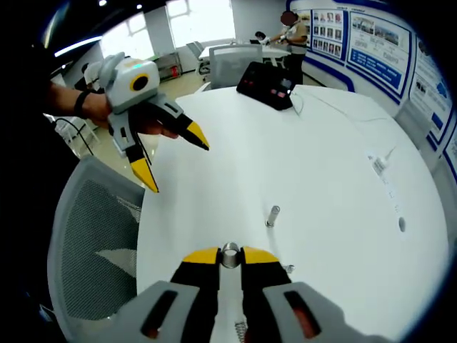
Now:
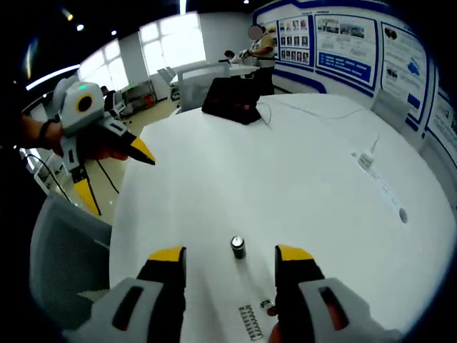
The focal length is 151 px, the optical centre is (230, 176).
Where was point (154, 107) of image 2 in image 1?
[179, 78]
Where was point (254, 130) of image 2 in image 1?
[286, 117]
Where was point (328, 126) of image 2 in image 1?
[353, 126]
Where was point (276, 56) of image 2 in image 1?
[308, 44]
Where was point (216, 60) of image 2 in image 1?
[246, 39]
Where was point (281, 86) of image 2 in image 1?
[310, 74]
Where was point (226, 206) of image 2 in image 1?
[258, 183]
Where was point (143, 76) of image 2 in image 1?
[170, 48]
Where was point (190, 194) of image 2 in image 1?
[226, 168]
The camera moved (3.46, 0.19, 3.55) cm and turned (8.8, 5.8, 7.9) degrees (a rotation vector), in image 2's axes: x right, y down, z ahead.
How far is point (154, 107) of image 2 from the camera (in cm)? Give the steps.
Same point in image 1: (179, 78)
Lens distortion: too large to triangulate
Depth ~ 333.4 cm
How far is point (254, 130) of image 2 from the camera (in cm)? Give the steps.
Same point in image 1: (286, 117)
Lens distortion: too large to triangulate
Depth ~ 39.4 cm
